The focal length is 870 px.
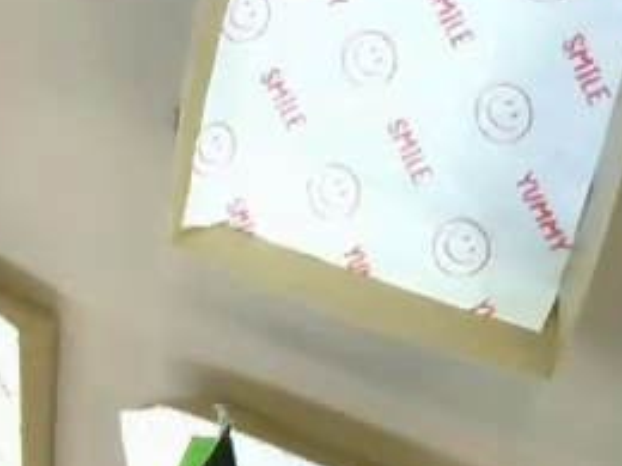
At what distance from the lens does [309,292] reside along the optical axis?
10.43 inches

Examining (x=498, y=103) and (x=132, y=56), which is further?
(x=132, y=56)

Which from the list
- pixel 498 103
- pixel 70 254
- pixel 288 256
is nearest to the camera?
pixel 498 103

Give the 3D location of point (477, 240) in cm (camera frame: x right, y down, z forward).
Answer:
(4.9, 0.2, 25.6)

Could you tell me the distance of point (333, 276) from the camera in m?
0.274

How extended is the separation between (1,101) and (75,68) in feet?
0.149

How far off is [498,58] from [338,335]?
10.7 cm

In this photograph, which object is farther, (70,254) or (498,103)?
(70,254)

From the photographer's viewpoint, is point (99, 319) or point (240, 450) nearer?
point (240, 450)

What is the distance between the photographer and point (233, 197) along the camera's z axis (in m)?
0.285

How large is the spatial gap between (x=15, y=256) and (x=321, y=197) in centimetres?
15.2

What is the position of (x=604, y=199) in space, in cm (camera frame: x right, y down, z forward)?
(8.2, -0.9, 23.4)

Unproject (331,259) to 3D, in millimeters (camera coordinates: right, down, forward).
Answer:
(6, 9, 281)

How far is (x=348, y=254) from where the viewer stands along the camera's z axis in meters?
0.278

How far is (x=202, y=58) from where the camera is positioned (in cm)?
26.3

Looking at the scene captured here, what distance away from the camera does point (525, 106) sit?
0.786ft

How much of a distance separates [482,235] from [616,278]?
0.137ft

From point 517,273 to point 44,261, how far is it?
0.644 feet

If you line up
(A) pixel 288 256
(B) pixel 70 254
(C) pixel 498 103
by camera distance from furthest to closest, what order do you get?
(B) pixel 70 254
(A) pixel 288 256
(C) pixel 498 103

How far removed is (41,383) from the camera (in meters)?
0.352

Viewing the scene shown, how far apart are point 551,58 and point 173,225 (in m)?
0.128

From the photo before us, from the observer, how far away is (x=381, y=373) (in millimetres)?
284

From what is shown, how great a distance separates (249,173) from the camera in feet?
0.937
